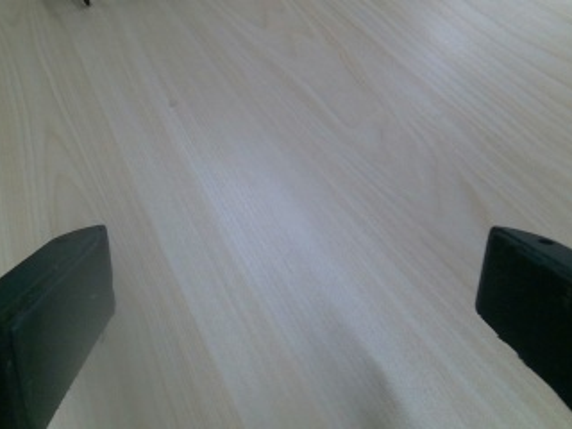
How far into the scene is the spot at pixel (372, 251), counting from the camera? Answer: 0.187 m
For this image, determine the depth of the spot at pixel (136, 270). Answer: 0.185 m
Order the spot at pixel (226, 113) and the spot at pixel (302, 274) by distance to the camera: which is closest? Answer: the spot at pixel (302, 274)
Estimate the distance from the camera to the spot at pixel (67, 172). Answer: 0.219 m
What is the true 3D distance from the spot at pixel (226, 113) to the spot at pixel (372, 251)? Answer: 0.123 m
